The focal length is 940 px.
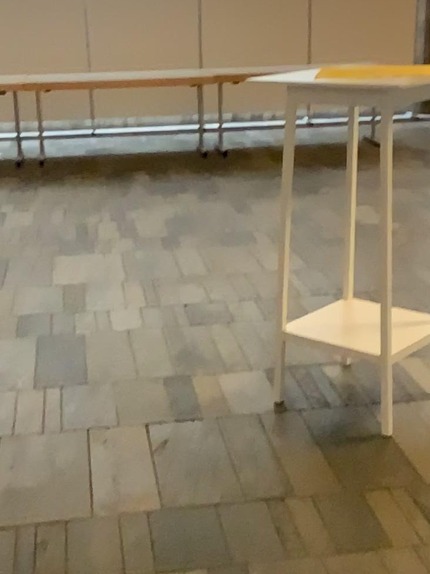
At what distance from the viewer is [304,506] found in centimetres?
279

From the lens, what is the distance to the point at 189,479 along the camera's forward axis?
9.67 feet

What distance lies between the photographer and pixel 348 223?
373 centimetres

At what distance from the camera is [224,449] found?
3.14 meters

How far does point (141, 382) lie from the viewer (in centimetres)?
369

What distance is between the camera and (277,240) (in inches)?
132

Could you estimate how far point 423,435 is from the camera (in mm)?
3217
